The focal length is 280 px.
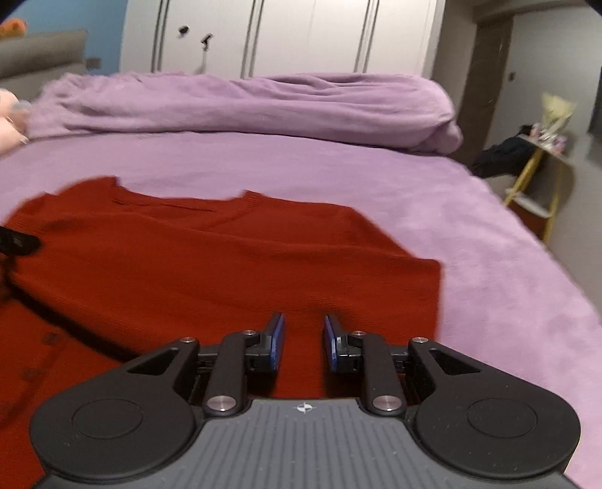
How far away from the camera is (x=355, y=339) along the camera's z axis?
98mm

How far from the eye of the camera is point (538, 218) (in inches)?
54.32

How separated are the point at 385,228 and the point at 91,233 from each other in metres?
0.273

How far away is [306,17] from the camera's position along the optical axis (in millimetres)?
1418

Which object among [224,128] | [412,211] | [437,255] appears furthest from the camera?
[224,128]

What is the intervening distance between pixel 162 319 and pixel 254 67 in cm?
208.7

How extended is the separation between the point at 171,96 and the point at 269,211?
0.614 m

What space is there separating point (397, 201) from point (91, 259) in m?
0.330

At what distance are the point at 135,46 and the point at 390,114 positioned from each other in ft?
7.648

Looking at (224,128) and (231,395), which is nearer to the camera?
(231,395)

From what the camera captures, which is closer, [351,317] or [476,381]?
[476,381]

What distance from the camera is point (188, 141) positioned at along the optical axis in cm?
48.8

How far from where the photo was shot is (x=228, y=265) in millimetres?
185

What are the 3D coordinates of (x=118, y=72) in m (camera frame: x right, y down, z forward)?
(-1.608, -1.588, 1.627)

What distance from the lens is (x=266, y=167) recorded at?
1.292ft

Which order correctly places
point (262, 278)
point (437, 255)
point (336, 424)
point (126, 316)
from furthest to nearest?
point (437, 255), point (262, 278), point (126, 316), point (336, 424)

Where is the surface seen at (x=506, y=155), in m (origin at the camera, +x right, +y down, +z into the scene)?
(1.528, -0.763, 1.607)

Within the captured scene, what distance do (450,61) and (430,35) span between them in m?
1.774

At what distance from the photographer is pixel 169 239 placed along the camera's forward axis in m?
0.190

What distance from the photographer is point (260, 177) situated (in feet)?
1.173

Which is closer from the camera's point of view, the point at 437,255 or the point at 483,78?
the point at 437,255

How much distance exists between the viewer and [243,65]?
65.23 inches

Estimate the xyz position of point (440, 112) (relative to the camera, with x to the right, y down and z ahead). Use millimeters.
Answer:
(368, -388, 621)
